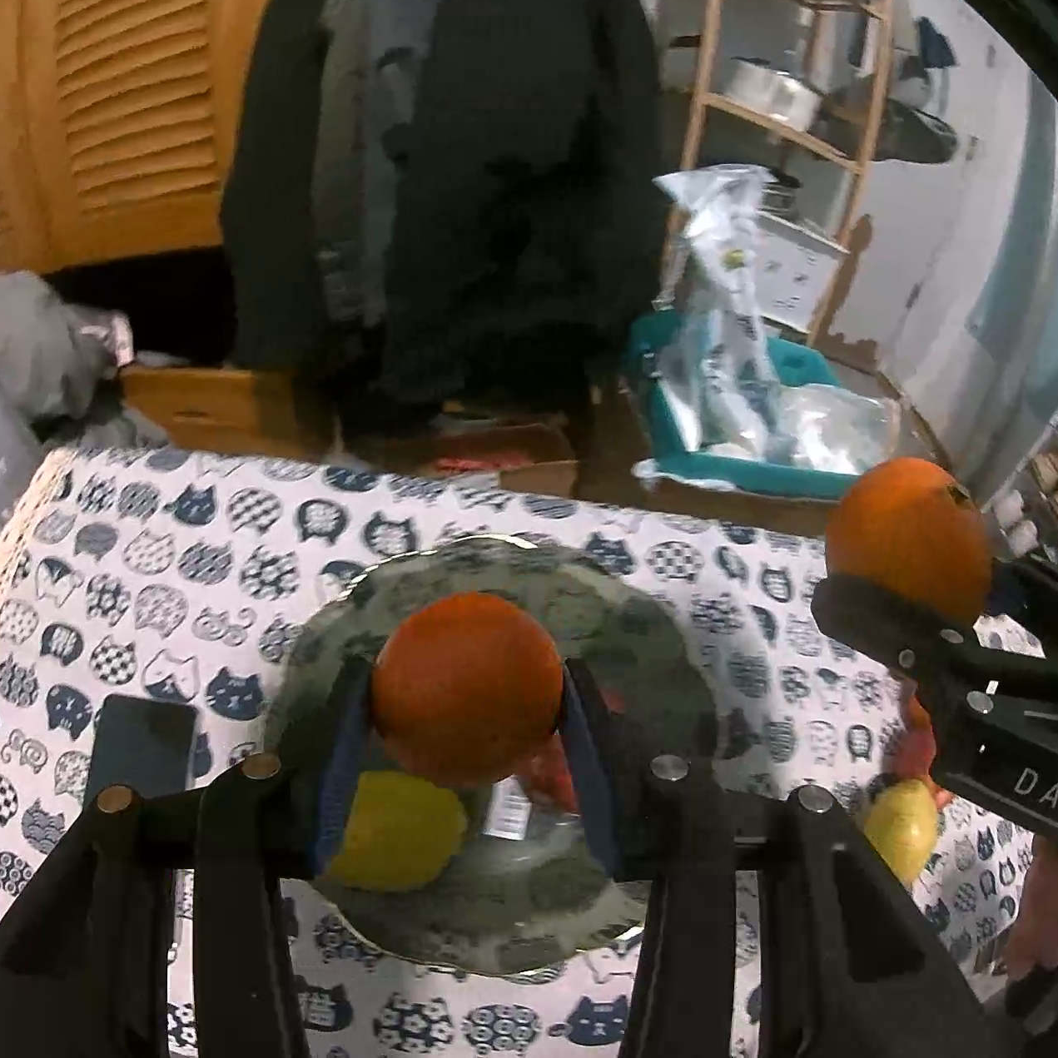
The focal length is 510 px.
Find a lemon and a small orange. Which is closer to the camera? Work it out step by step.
Lemon: pixel (406, 827), depth ~ 21.0 cm
Small orange: pixel (466, 680), depth ~ 10.3 cm
Comparison: 10.3 < 21.0
Answer: small orange
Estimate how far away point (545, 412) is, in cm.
78.5
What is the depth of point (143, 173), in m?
0.422
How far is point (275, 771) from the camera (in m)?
0.076
